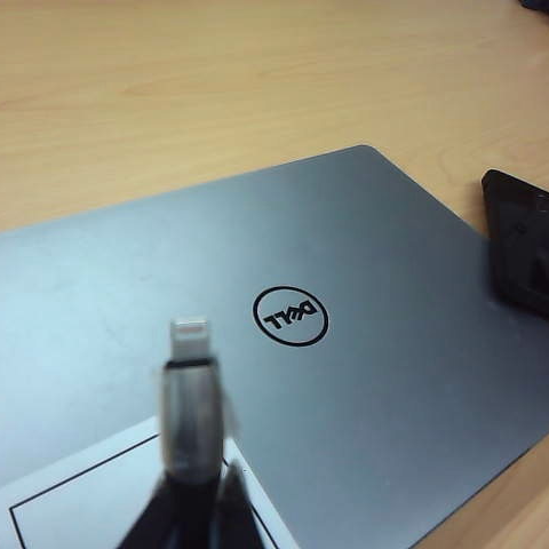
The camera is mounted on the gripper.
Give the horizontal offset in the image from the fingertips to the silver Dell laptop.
right 0.072 metres

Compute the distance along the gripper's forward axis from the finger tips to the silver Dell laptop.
approx. 0.130 metres

